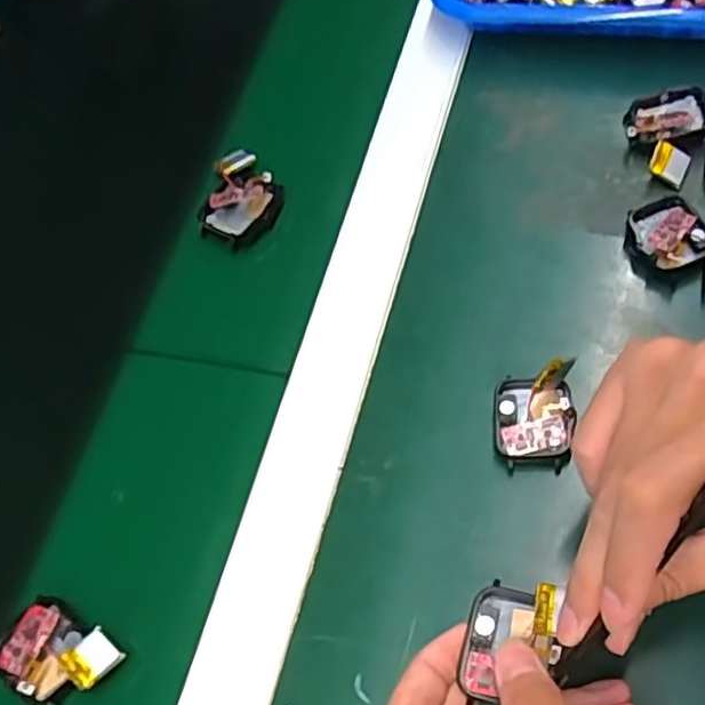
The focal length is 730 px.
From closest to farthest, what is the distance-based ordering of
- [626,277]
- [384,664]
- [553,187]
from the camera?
[384,664] → [626,277] → [553,187]

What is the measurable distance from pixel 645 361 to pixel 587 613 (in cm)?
9.0

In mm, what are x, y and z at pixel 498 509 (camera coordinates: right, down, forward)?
(70, 75, 332)

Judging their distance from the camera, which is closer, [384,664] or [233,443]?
[384,664]

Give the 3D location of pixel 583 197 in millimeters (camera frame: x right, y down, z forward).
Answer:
(133, -86, 412)

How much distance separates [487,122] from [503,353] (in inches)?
6.32

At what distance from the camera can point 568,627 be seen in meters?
0.236

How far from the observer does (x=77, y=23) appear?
1431 millimetres

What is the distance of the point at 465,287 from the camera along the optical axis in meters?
0.403

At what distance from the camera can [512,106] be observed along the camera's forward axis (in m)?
0.459

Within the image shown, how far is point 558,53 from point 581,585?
1.190ft

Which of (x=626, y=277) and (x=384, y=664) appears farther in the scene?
(x=626, y=277)

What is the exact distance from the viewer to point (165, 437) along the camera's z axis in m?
0.408

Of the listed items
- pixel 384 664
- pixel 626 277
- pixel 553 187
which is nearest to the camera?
pixel 384 664

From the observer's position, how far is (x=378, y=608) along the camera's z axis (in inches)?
12.76

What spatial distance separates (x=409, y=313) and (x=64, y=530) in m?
0.207

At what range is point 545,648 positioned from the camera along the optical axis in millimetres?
259

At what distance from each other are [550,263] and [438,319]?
69 mm

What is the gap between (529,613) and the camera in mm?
269

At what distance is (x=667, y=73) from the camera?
0.448 meters

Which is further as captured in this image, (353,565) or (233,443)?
(233,443)

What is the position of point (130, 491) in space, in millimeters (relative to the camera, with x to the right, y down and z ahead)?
(-109, 76, 404)

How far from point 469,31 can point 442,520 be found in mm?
307
